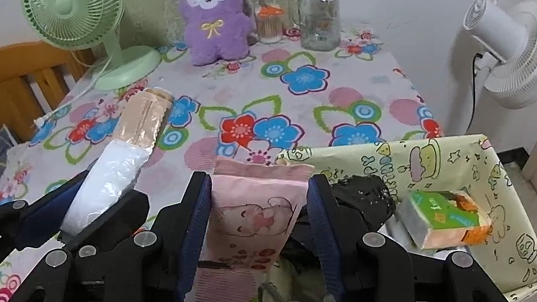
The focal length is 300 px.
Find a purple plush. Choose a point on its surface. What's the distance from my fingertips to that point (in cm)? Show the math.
Where the fingertips would meet: at (261, 189), depth ≈ 12.9 cm
Purple plush: at (218, 27), depth ≈ 56.9 cm
Ahead = object depth − fingertip depth = 56.9 − 12.9 = 44.0 cm
Right of the fingertips ≈ -7.8 cm
Down from the fingertips ≈ -18.9 cm
Distance = √(ahead² + right² + down²) = √(44.0² + (-7.8)² + (-18.9)²) = 48.5 cm
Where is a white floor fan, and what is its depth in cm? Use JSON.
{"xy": [505, 38], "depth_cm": 50.3}
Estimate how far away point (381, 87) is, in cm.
46.1
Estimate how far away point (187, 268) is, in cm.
7.4
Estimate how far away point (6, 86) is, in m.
0.75
